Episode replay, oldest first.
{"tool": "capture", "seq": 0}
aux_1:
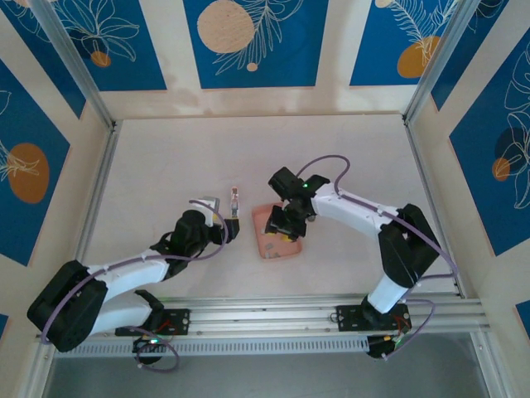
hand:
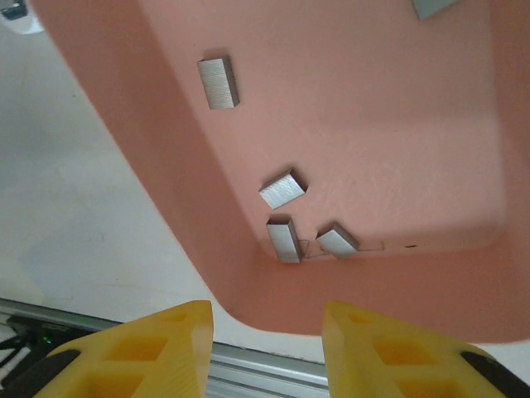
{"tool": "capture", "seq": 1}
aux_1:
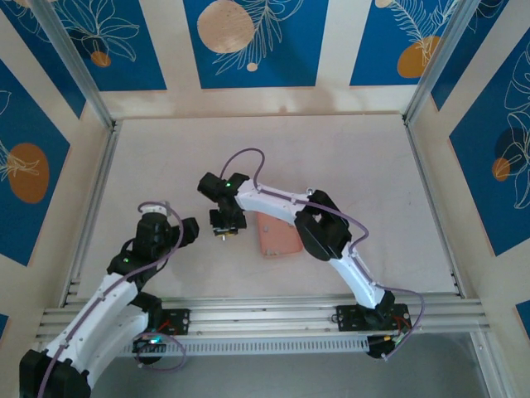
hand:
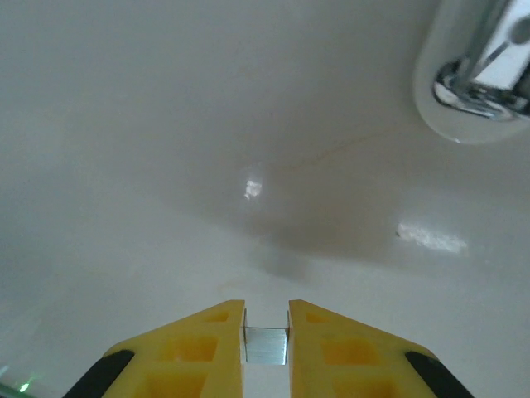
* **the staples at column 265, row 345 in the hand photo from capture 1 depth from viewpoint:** 9.3 centimeters.
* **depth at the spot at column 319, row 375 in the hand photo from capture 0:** 23.7 centimeters.
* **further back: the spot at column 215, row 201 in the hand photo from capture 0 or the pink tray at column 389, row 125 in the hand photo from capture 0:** The spot at column 215, row 201 in the hand photo from capture 0.
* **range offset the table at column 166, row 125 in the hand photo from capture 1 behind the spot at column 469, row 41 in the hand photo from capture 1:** 3.8 centimeters.
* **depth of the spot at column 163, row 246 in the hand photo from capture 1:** 12.4 centimeters.
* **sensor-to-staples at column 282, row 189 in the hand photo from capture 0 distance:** 15.3 centimeters.
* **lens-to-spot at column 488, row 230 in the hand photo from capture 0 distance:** 13.2 centimeters.
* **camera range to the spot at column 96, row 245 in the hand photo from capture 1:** 13.4 centimeters.
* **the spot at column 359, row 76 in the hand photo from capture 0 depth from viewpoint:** 11.8 centimeters.
